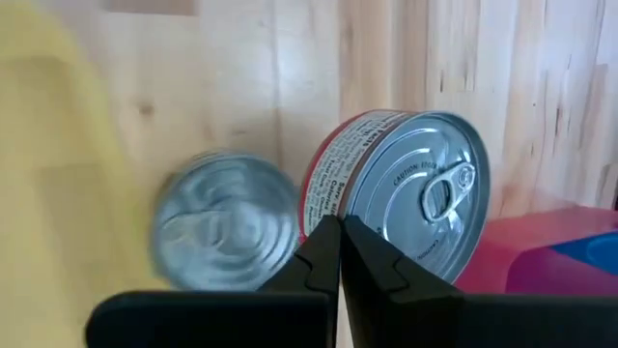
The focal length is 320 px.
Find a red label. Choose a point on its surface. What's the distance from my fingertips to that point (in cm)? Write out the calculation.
Where the fingertips would meet: at (339, 229), depth: about 10.9 cm
Red label: at (340, 166), depth: about 11.7 cm
Ahead = object depth - fingertip depth = 11.7 - 10.9 = 0.8 cm
Right of the fingertips: about 0.1 cm
Down from the fingertips: about -2.2 cm
Distance = sqrt(ahead^2 + right^2 + down^2) = sqrt(0.8^2 + 0.1^2 + (-2.2)^2) = 2.3 cm
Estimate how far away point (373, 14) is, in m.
0.214
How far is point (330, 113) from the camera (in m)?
0.216
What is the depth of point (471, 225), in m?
0.142
